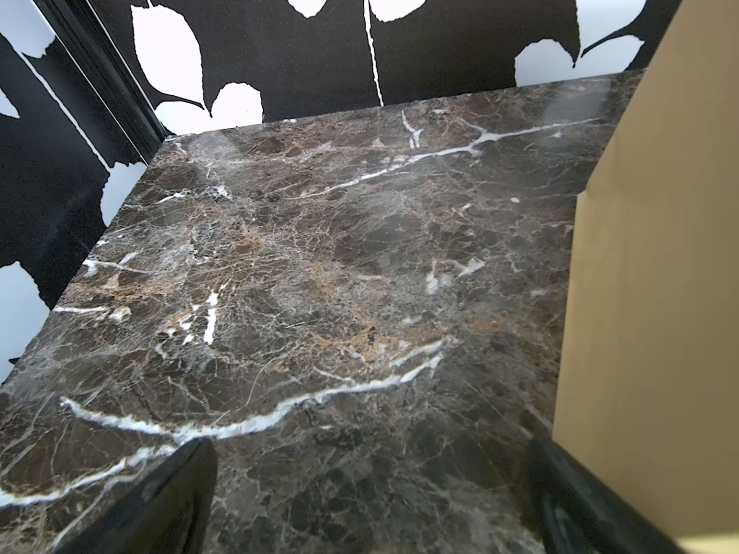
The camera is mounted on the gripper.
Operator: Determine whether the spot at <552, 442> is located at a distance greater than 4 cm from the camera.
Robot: yes
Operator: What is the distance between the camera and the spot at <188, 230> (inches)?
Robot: 11
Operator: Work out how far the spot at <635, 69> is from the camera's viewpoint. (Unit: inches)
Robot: 14
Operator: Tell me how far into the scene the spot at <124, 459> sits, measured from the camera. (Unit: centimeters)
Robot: 17
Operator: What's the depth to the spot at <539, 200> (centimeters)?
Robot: 24
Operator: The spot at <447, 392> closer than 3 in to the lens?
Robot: no
